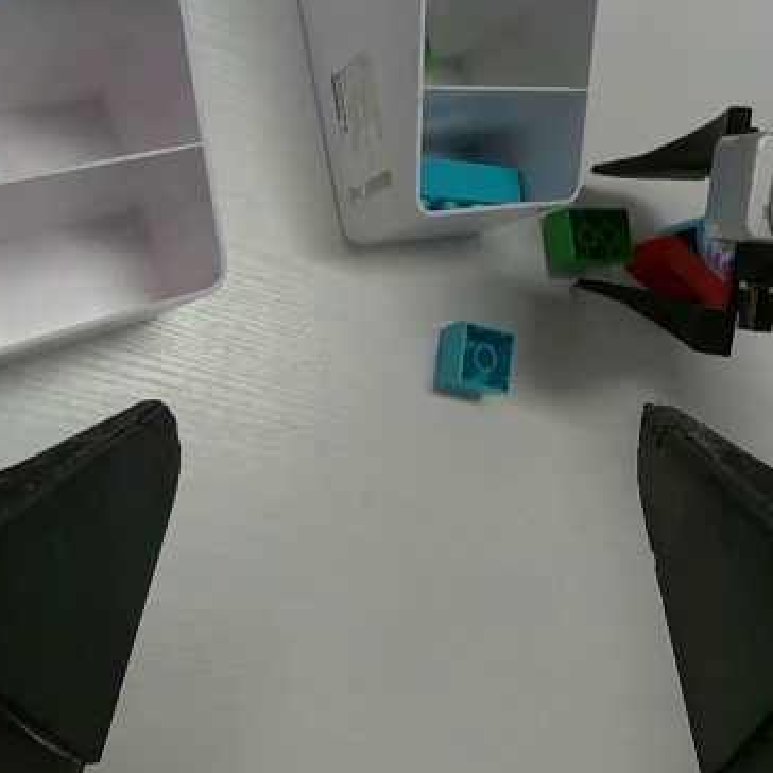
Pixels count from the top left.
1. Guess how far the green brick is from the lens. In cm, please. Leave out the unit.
47.8
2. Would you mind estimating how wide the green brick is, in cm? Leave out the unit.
3.4
